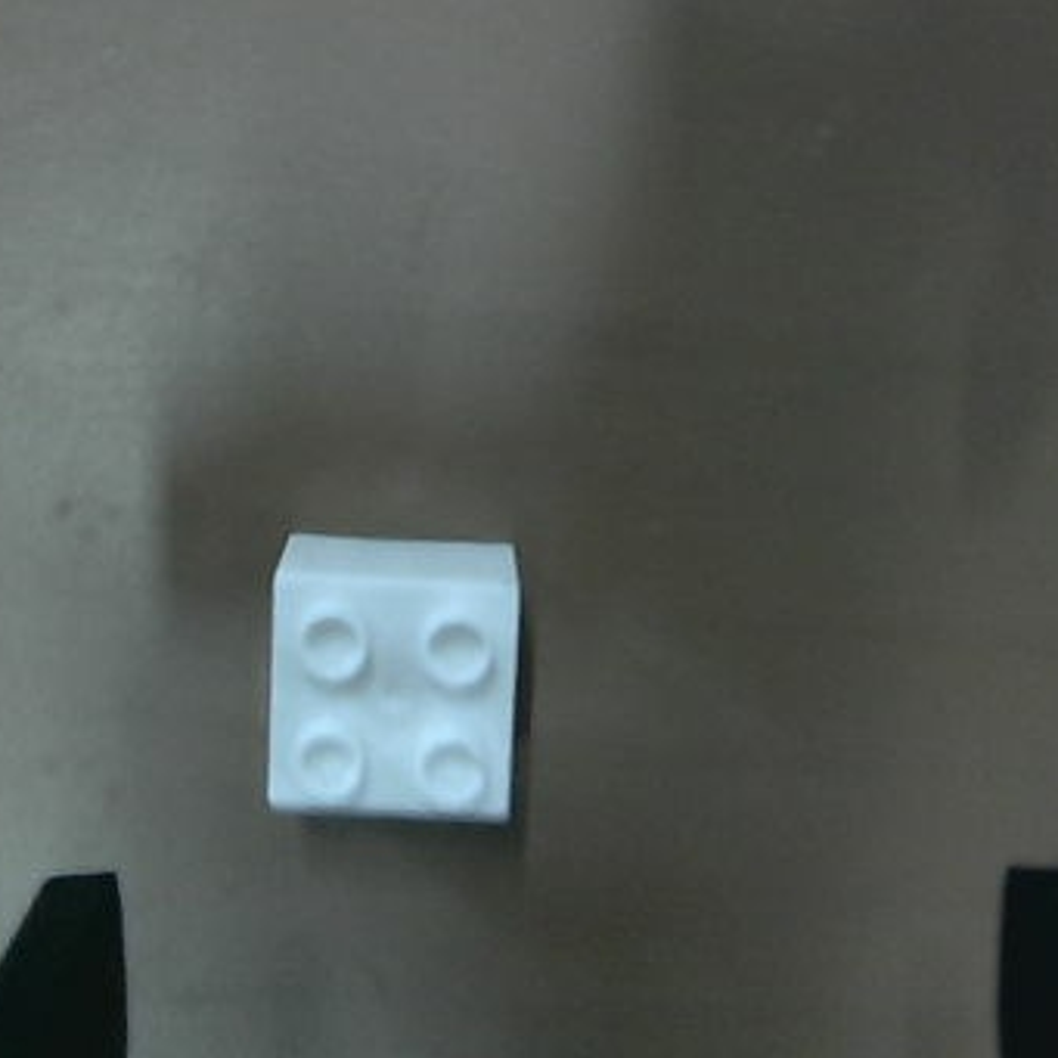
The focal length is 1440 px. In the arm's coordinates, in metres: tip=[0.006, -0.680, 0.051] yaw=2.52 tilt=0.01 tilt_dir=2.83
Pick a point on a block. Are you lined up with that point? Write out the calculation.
Block: pixel (392, 631)
Spot straight below the gripper: (541, 730)
Error right in the image ≈ -0.020 m
Error up in the image ≈ 0.021 m
Image right, in the arm's axes = (cos(yaw), sin(yaw)) = (cos(2.52), sin(2.52)) = (-0.813, 0.582)
Image up, in the arm's axes = (-sin(yaw), cos(yaw)) = (-0.582, -0.813)
Move = error right × image right + error up × image up = -0.020 × (-0.813, 0.582) + 0.021 × (-0.582, -0.813) = (0.004, -0.029) m
Target = tip + move = (0.006, -0.680) + (0.004, -0.029) = (0.010, -0.709) m
Distance to move = √(0.004² + (-0.029)²) = 0.029 m
Lined up (within 0.02 m)? 0.029 ≥ 0.02, so no
